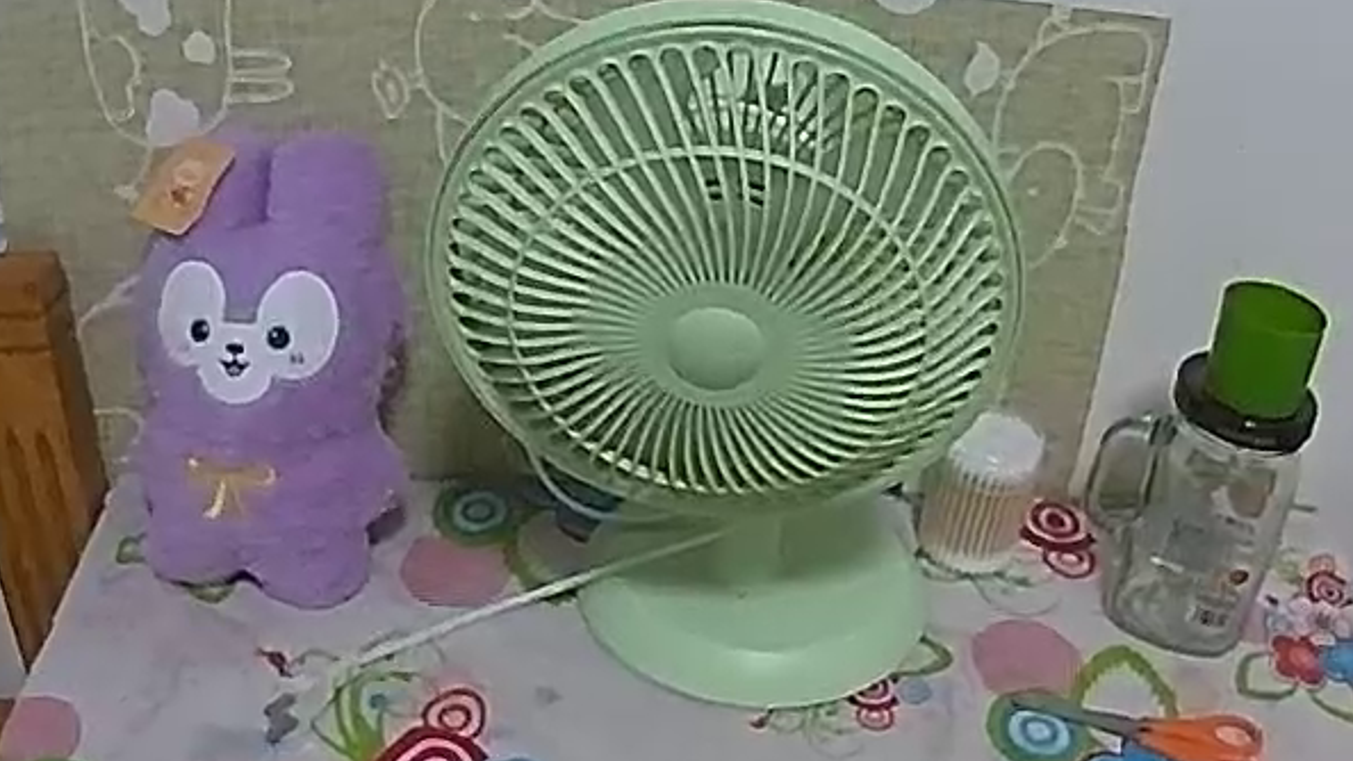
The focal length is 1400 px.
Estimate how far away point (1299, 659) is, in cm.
65.9
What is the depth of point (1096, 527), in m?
0.749
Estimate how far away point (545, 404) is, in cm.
52.3
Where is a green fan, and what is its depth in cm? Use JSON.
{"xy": [725, 256], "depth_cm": 45.9}
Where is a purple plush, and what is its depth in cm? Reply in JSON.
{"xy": [269, 338], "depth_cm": 63.7}
